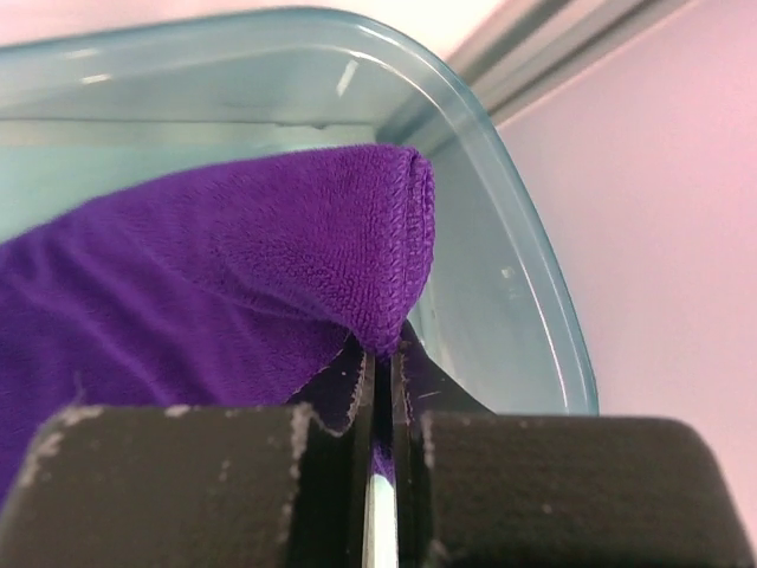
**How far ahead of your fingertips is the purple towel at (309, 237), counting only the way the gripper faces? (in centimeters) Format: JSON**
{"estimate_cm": 1.6}

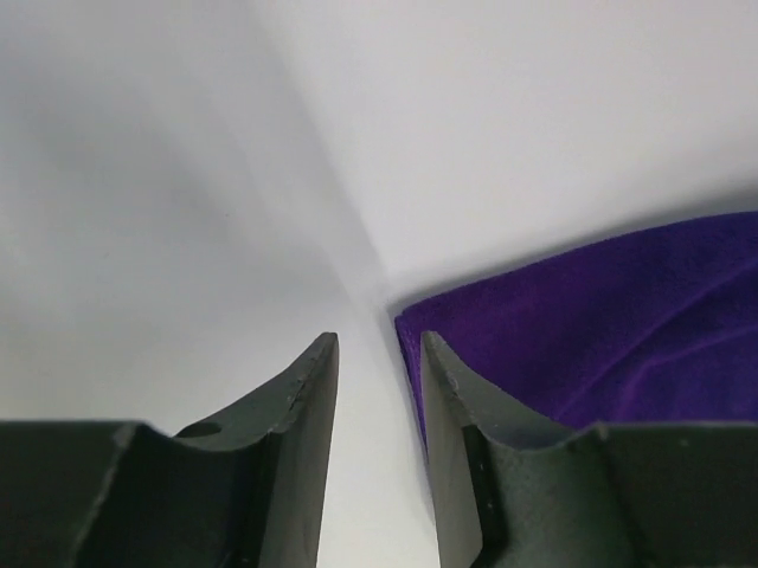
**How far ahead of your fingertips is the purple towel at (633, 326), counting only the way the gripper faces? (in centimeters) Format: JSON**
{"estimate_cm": 3.6}

